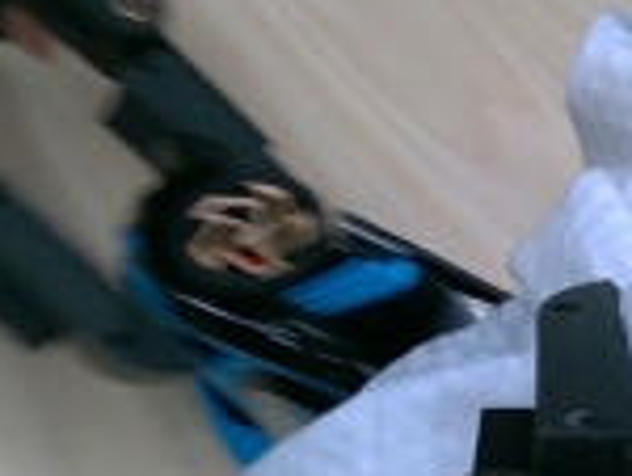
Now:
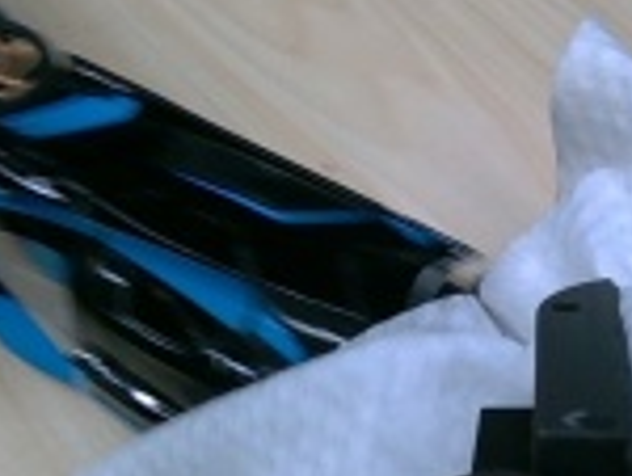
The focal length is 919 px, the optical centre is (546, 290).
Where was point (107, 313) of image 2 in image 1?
moved
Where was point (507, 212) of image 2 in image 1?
out of view
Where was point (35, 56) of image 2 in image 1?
moved
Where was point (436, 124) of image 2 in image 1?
hidden
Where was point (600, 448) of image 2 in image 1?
on the gripper
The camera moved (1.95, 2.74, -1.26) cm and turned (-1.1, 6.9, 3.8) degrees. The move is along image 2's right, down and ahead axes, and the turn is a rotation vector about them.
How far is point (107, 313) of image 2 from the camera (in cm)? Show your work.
Match in image 1: it moved, so can't triangulate
Depth ≈ 14.8 cm
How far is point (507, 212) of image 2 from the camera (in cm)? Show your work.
Match in image 1: out of view, so can't triangulate
Depth ≈ 22.1 cm
